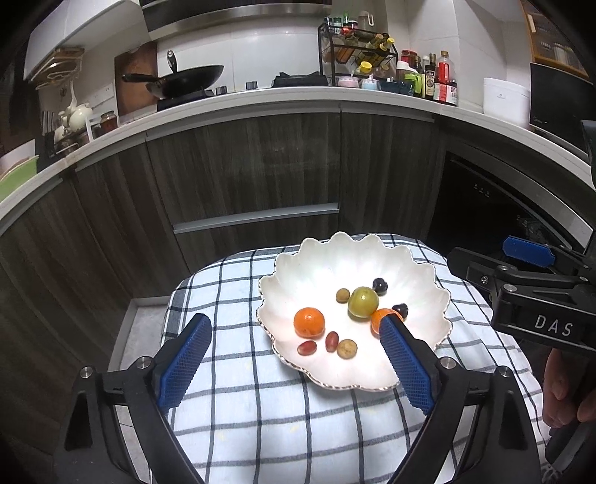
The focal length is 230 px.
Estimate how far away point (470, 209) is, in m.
0.58
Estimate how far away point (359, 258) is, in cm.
40.6
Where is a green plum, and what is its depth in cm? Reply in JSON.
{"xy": [363, 302], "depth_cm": 31.4}
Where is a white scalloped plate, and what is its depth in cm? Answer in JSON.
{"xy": [417, 268], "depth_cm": 34.8}
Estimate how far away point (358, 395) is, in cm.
24.8
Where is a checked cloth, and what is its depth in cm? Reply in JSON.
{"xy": [243, 410], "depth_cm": 23.7}
